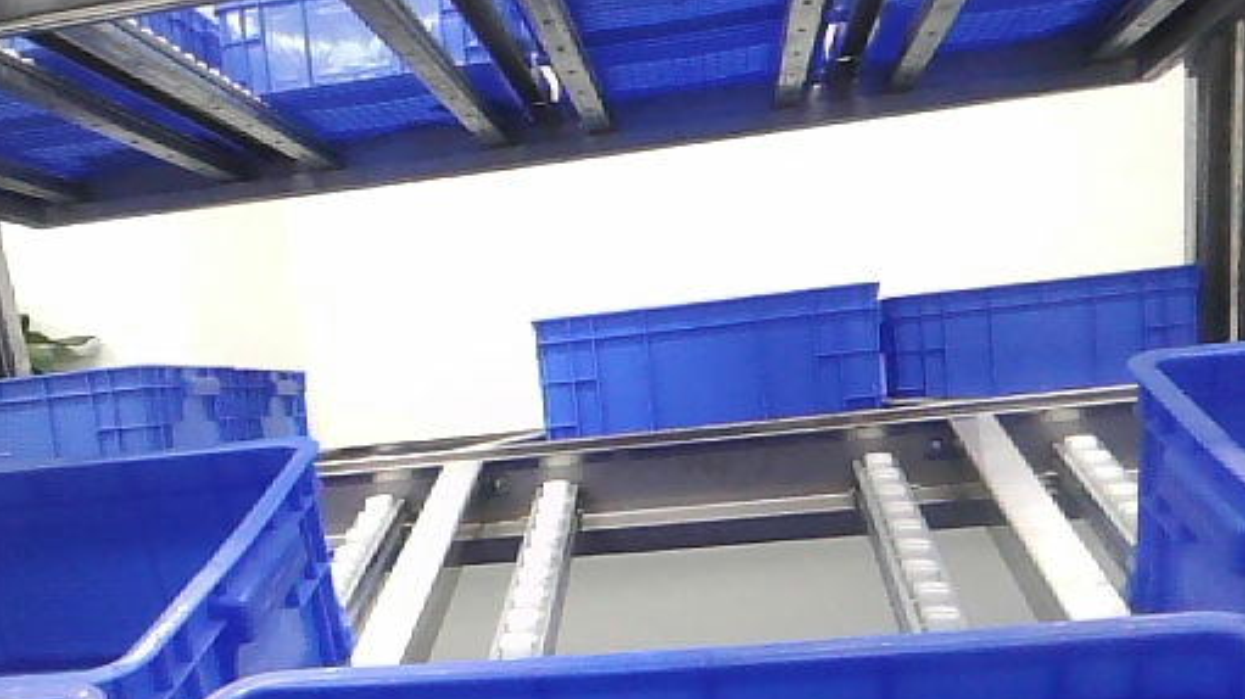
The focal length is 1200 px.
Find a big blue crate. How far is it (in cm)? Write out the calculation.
Pixel: (766, 356)
Edge pixels: (541, 382), (878, 344)
Size in pixels = √((878 − 541)² + (382 − 344)²) = 339 px
Real size ≈ 42.4 cm
Distance = focal length × real size / size in pixels = 1200 × 42.4 / 339 = 150.1 cm
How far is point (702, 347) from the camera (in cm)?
152.2
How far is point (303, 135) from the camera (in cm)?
205.5
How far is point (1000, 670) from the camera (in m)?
0.474
